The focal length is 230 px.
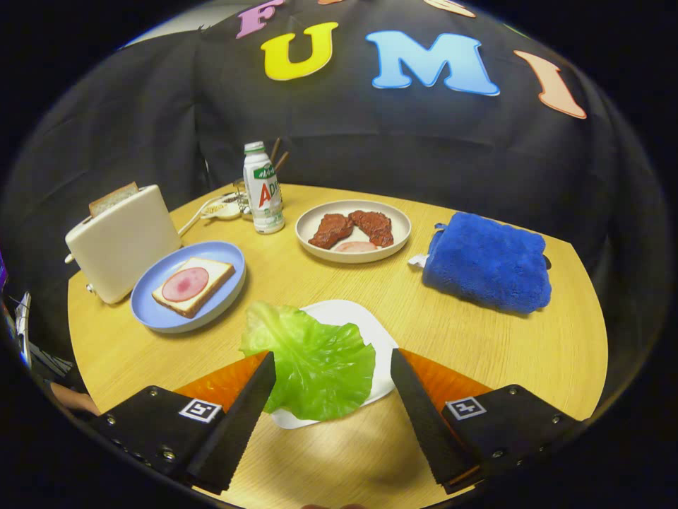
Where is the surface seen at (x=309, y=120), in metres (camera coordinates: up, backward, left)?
(0.477, -0.601, 0.087)

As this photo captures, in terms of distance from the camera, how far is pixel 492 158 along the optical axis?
419 millimetres

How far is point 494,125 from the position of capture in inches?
13.85

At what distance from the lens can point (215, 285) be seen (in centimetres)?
28.0

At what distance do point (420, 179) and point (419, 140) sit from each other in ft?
0.42

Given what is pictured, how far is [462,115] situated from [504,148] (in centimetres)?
12.9

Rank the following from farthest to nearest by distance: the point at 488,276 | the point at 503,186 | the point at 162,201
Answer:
the point at 503,186
the point at 162,201
the point at 488,276

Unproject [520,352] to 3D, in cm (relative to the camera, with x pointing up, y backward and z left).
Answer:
(-12.2, -17.5, -20.5)

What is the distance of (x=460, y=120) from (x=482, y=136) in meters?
0.07

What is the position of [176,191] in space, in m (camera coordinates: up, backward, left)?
(0.368, -0.893, 0.794)

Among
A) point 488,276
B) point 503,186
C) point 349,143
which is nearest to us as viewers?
point 488,276

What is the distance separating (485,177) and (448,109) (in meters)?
0.21

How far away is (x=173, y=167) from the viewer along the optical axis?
2.650ft

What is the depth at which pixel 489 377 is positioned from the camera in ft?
0.52

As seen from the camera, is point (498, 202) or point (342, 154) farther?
point (342, 154)

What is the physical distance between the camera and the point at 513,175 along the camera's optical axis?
412mm

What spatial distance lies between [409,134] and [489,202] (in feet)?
0.94

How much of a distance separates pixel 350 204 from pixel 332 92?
403 mm

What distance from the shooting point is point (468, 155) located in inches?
17.81

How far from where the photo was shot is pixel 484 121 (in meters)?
0.36

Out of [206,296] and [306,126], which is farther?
[306,126]

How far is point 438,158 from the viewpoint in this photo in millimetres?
508

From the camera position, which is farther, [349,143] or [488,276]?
[349,143]
